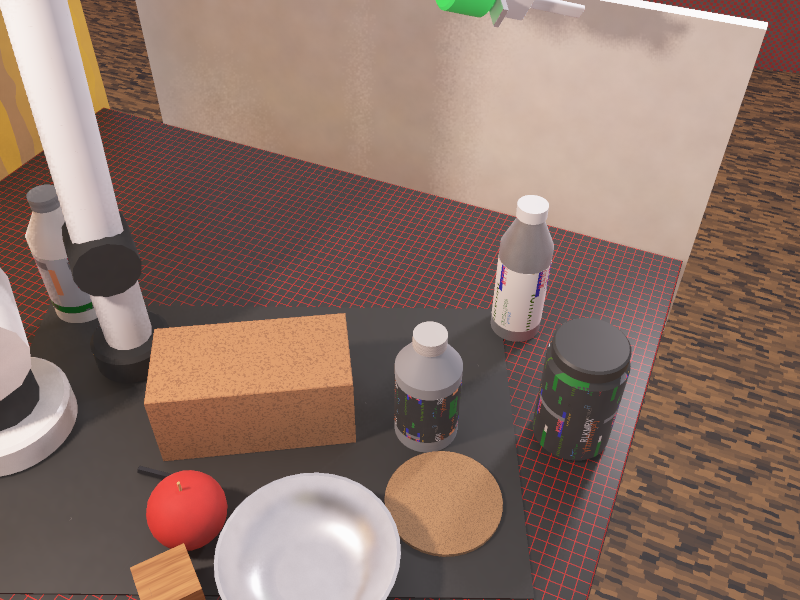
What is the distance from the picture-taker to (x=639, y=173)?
1.052 meters

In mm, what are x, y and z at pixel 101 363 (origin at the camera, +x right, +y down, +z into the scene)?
(-296, 63, 781)

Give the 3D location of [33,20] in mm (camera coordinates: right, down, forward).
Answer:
(-258, -197, 555)

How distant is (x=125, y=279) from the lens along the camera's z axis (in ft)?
2.347

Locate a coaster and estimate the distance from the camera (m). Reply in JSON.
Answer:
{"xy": [444, 503], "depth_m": 0.694}

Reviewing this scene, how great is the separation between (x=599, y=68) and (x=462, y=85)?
18.9 centimetres

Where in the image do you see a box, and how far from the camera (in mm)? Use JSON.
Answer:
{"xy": [250, 386], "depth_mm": 684}

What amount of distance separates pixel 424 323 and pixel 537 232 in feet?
0.519

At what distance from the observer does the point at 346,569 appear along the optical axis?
648 millimetres

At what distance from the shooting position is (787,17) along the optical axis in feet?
10.116

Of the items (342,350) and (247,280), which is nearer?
(342,350)

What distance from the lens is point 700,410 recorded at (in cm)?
194.6

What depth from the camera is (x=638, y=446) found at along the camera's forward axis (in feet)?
6.122

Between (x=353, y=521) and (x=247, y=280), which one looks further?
(x=247, y=280)

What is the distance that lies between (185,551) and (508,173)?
0.722 metres

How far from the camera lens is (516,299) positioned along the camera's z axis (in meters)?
0.801

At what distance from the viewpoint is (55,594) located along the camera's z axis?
0.637 metres

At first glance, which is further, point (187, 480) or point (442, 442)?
point (442, 442)

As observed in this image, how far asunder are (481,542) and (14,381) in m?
0.417
